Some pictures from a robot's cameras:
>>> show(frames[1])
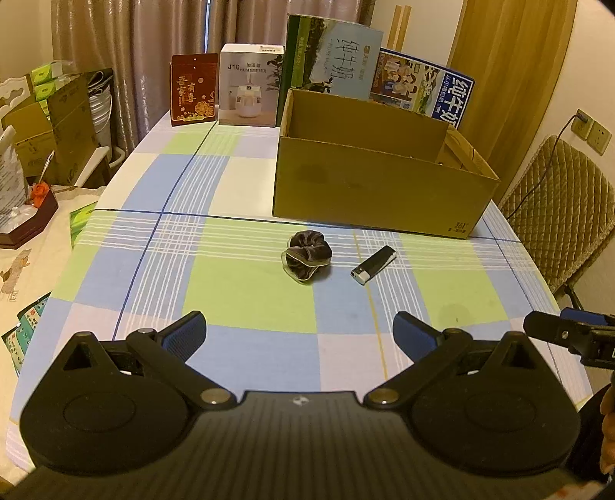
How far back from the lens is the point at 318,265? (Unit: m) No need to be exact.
0.33

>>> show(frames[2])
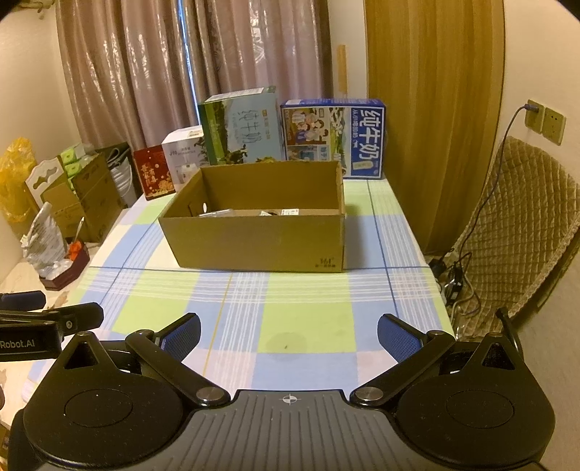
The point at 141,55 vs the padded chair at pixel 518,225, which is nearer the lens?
padded chair at pixel 518,225

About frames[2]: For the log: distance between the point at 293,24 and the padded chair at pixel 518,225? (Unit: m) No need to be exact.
1.46

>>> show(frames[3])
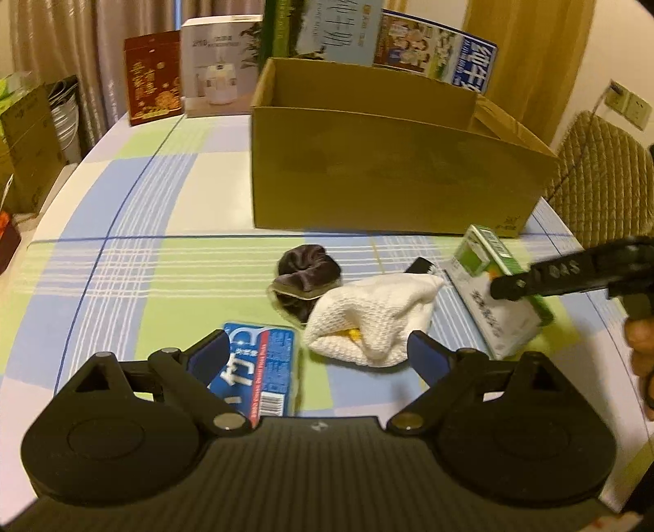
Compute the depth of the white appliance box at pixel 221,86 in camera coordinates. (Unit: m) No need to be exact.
0.45

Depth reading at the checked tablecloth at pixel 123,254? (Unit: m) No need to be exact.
0.26

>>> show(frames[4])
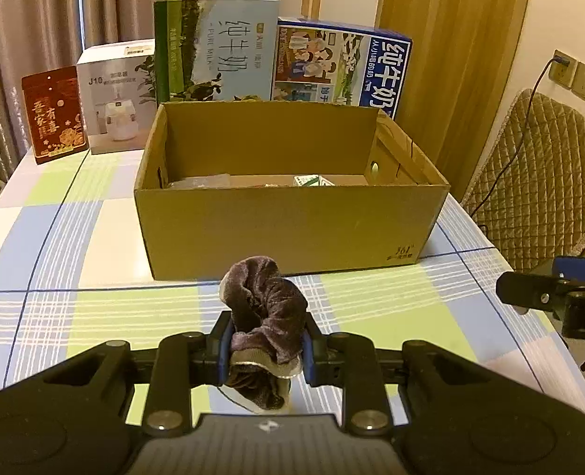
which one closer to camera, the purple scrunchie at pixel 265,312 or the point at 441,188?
purple scrunchie at pixel 265,312

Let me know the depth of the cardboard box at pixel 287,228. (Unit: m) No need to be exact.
0.36

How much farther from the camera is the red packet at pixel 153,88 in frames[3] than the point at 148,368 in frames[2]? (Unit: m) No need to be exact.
0.36

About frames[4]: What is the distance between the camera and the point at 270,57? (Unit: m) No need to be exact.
0.54

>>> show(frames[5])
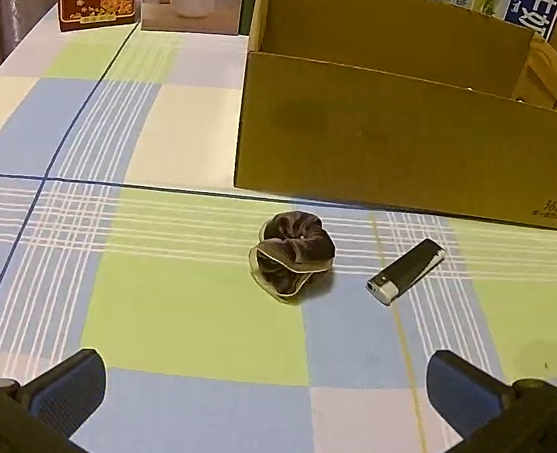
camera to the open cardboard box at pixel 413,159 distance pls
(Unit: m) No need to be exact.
0.39

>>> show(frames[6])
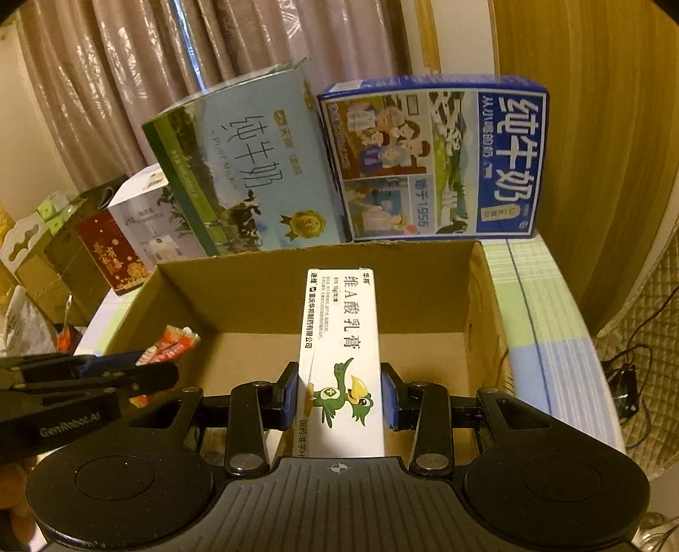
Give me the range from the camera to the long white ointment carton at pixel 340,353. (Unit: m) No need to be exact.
0.14

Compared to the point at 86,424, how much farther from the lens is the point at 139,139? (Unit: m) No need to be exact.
1.03

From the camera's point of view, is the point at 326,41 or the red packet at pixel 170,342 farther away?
point at 326,41

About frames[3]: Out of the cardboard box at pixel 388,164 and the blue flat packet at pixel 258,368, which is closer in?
blue flat packet

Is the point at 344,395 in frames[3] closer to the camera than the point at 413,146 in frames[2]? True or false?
True

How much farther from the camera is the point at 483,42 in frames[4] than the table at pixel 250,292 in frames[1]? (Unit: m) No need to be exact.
0.42

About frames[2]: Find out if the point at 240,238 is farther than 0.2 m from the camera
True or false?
True

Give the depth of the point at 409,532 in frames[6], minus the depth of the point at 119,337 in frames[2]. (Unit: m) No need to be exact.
-0.37

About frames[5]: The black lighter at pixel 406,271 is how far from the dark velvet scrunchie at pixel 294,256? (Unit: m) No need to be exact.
0.10

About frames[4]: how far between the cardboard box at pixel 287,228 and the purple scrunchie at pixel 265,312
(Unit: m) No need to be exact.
0.22

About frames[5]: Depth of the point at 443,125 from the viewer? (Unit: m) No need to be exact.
0.37

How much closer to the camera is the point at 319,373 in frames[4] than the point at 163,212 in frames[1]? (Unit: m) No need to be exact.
0.29

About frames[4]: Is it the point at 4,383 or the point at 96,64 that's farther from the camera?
point at 96,64

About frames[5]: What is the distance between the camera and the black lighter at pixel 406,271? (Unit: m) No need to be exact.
0.37

